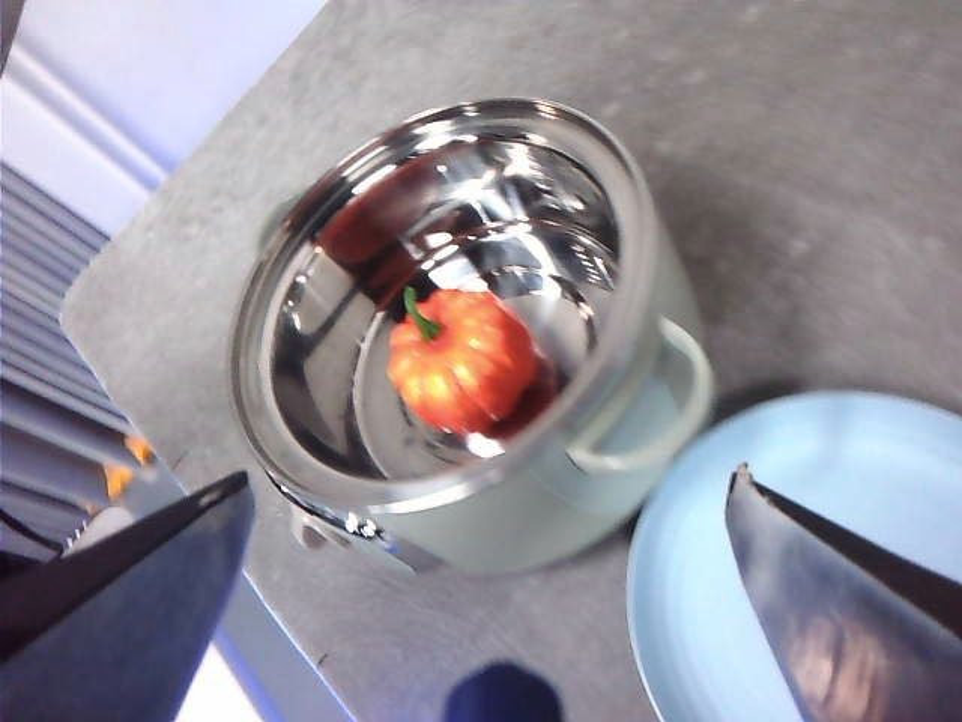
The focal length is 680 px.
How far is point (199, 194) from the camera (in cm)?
73.0
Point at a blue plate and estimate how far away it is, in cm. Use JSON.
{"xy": [872, 473], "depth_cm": 33.9}
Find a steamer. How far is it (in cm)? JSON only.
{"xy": [602, 467], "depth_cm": 27.8}
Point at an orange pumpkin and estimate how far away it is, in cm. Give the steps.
Pixel: (462, 361)
Endpoints: (390, 333), (532, 387)
Span in the image = √((532 − 390)² + (387 − 333)²) = 152 px
Real span ≈ 8.5 cm
Distance from the camera = focal length × real span ÷ span in the image = 680 × 8.5 ÷ 152 = 38.0 cm
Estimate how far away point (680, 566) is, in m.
0.352
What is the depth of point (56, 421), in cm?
149.6
